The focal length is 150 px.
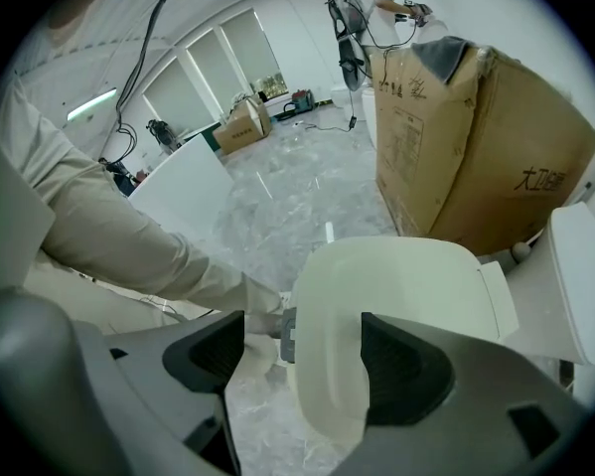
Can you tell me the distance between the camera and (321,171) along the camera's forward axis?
1005 mm

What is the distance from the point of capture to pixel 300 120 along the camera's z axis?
1981 millimetres

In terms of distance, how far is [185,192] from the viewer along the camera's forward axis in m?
0.854

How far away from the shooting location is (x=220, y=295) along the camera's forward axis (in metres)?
0.326

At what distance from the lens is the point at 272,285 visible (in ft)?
2.090

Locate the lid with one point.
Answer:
(408, 285)

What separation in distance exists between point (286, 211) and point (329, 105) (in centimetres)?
275.4

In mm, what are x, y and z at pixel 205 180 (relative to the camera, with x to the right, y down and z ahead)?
(-713, -447, 1021)

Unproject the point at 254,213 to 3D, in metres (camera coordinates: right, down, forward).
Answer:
(-0.280, -0.163, 0.960)

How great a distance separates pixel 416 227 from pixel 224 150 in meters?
2.559

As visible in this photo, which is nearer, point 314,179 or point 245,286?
point 245,286

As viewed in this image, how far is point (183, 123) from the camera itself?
7.831 feet

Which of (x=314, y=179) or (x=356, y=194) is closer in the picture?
(x=356, y=194)

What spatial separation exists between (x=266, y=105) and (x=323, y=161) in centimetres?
254.9

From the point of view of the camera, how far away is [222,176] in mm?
1193

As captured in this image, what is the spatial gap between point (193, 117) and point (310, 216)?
372.7cm

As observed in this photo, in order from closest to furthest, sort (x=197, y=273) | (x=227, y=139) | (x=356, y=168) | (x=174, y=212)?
(x=197, y=273) < (x=174, y=212) < (x=356, y=168) < (x=227, y=139)

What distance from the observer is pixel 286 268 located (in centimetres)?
66.4
